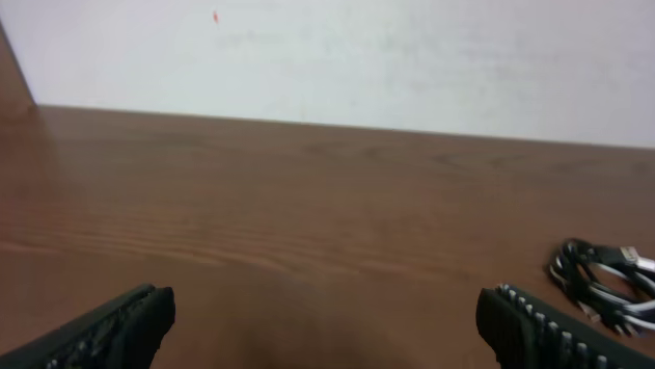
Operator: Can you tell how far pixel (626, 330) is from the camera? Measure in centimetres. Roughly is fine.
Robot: Roughly 28 cm from the viewpoint.
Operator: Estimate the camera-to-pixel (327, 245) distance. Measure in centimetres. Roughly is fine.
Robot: Its depth is about 35 cm.
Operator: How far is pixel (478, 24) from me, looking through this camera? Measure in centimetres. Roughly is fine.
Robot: Around 52 cm.
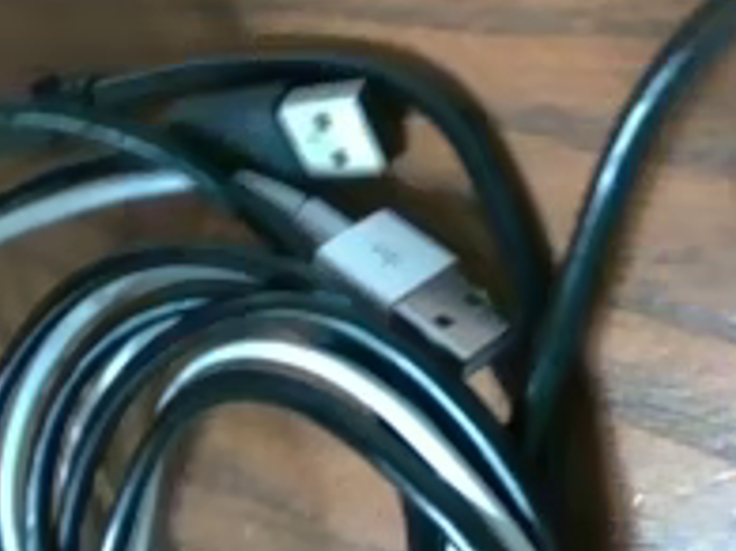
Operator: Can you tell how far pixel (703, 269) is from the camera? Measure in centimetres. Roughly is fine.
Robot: Roughly 14 cm from the viewpoint.
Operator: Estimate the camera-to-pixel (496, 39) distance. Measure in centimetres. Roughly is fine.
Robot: Its depth is about 16 cm.
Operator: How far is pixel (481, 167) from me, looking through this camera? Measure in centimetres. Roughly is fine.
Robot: Around 16 cm.
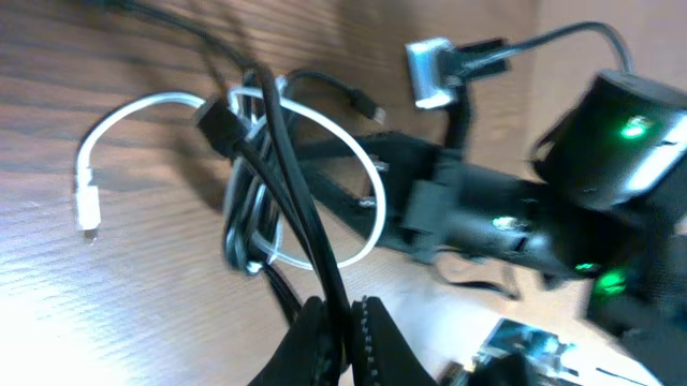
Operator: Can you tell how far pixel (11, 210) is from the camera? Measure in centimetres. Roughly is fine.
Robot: Roughly 14 cm from the viewpoint.
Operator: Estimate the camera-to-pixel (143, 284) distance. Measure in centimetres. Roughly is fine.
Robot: Its depth is about 18 cm.
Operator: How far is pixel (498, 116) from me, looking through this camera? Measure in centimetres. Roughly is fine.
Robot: Around 63 cm.
